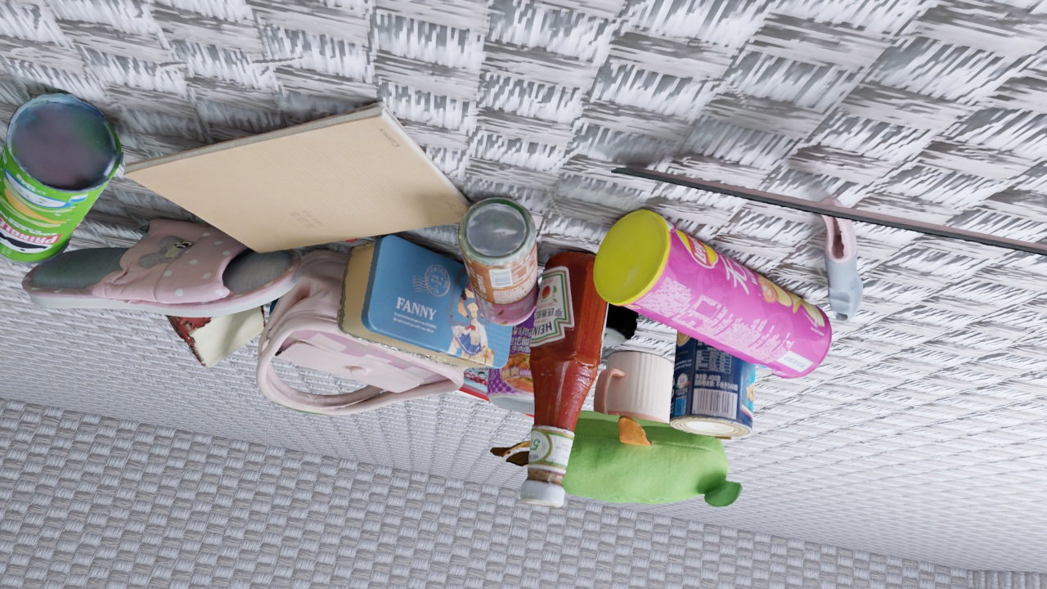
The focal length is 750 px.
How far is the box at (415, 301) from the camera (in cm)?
67.9
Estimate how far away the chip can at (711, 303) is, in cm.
58.9
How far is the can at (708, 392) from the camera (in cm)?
69.9
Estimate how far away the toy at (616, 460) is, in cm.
77.5
